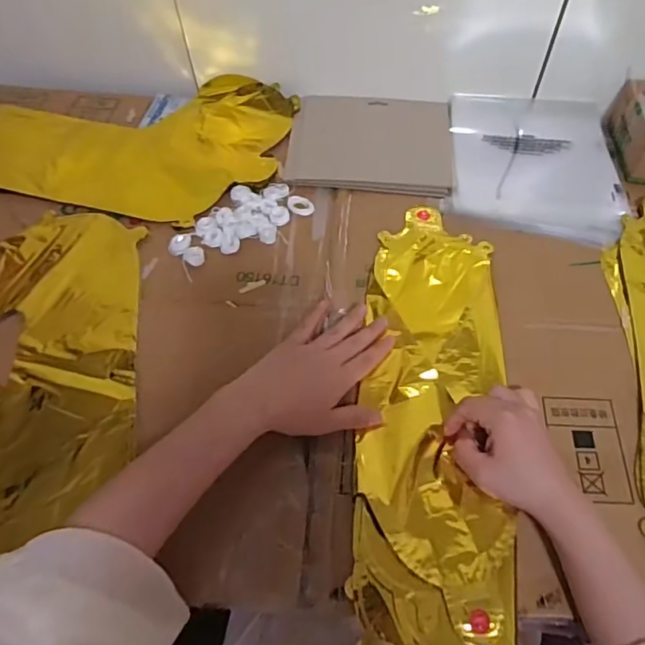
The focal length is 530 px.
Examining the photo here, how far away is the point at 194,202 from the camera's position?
2.011 ft

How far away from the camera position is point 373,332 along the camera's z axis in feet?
1.675

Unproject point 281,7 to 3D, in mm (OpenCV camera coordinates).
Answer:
(-51, -388, 622)

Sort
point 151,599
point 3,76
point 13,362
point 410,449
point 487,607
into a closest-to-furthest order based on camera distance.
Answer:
1. point 151,599
2. point 487,607
3. point 410,449
4. point 13,362
5. point 3,76

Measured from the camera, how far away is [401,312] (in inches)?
20.84

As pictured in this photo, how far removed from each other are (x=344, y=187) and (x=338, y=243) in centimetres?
8.8

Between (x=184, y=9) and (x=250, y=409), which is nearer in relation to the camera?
(x=250, y=409)

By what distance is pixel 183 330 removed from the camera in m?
0.534

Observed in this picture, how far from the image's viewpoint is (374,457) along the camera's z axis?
1.517 feet

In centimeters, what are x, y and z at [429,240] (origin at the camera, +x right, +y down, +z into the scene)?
(12.0, -9.3, 57.7)

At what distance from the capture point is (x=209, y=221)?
0.596 m

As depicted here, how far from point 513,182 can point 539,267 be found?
0.847 feet

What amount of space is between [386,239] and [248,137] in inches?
9.35

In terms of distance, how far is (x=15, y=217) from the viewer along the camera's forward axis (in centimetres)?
62.2

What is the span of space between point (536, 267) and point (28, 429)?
53.7cm

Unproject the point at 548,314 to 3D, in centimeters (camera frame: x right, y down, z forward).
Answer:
(27.4, -1.1, 61.8)

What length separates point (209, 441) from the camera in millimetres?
417

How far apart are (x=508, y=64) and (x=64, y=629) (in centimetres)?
70.9

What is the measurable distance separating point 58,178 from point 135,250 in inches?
6.27

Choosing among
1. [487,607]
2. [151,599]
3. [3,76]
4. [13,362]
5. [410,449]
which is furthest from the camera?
[3,76]

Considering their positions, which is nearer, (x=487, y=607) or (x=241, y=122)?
(x=487, y=607)

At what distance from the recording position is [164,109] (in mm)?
719

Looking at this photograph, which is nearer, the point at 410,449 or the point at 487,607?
the point at 487,607
